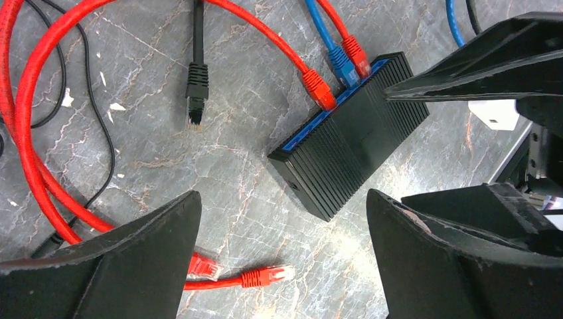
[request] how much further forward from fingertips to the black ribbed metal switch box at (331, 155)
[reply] The along-axis distance from the fingertips to the black ribbed metal switch box at (331, 155) works out to 0.061 metres.
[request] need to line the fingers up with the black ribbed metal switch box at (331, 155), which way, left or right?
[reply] With the gripper as reference, the black ribbed metal switch box at (331, 155) sits to the right.
